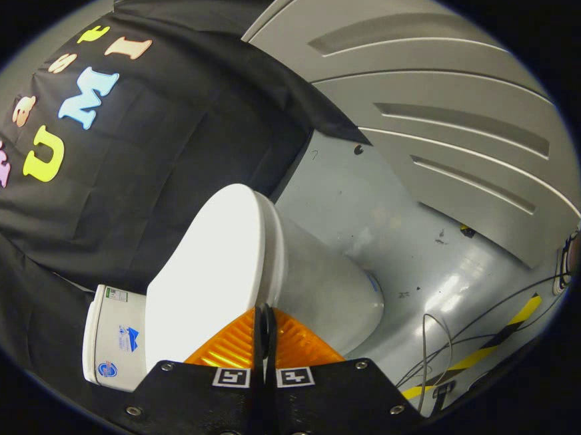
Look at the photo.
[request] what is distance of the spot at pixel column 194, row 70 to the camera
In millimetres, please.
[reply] 740 mm.
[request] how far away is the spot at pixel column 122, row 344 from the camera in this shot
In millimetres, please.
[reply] 274 mm.
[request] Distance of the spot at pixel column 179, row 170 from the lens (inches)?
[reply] 35.8 in.
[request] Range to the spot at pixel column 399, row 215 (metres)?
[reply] 0.523 m.
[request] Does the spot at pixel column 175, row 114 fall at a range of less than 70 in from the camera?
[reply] Yes.
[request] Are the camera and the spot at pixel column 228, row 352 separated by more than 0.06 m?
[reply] Yes.
